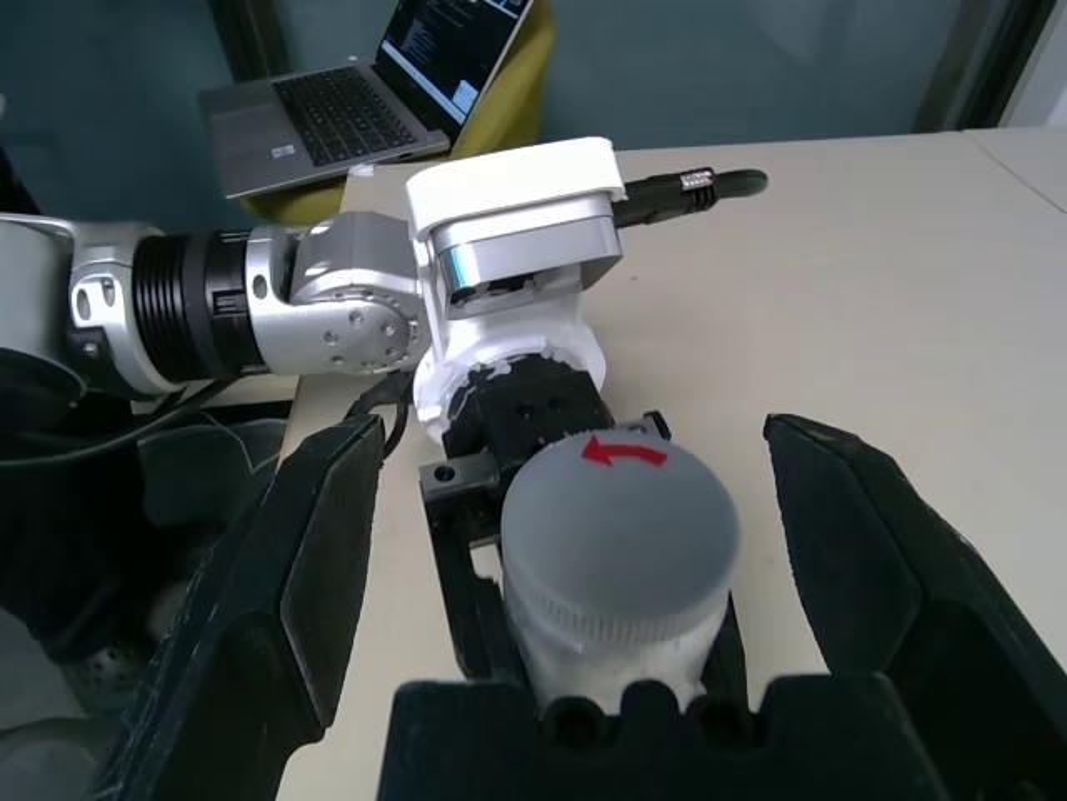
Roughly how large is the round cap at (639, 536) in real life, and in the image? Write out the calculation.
Real span ~ 4.7 cm
Edge pixels: (502, 536), (737, 536)
Apparent span = 737 - 502 = 235 px
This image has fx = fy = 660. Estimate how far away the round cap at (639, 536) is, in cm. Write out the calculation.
Depth = focal length * real span / apparent span = 660 * 4.7 / 235 = 13.2 cm
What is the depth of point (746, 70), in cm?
100.5
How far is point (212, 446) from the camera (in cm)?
109.8
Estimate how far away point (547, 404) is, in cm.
19.5
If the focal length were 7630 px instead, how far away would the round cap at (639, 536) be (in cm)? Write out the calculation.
Depth = focal length * real span / apparent span = 7630 * 4.7 / 235 = 152.6 cm
